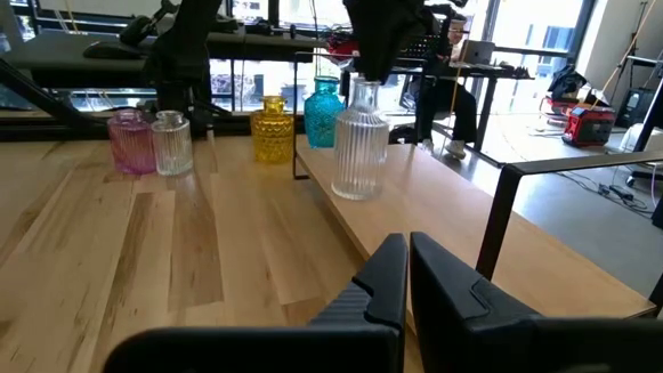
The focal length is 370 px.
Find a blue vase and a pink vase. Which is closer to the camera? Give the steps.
Blue vase: at (323, 105), depth ≈ 63.5 cm
Pink vase: at (130, 131), depth ≈ 49.7 cm
Comparison: 49.7 < 63.5
Closer to the camera: pink vase
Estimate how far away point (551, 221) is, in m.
2.40
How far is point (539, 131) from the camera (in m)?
4.22
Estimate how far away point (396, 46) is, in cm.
38.6
